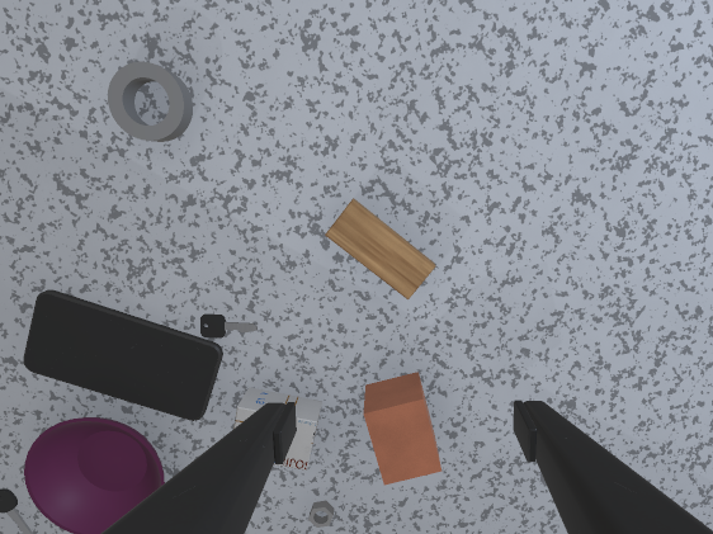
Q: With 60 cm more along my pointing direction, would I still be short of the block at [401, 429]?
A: no
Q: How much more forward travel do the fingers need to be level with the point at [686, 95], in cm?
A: 30.0 cm in the pointing direction.
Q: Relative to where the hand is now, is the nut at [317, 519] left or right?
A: Hmm, left.
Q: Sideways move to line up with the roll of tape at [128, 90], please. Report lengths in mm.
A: Roughly 194 mm left.
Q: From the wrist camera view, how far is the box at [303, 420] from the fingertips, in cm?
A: 29.1 cm.
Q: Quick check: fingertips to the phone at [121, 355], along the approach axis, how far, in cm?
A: Roughly 27.8 cm ahead of the tips.
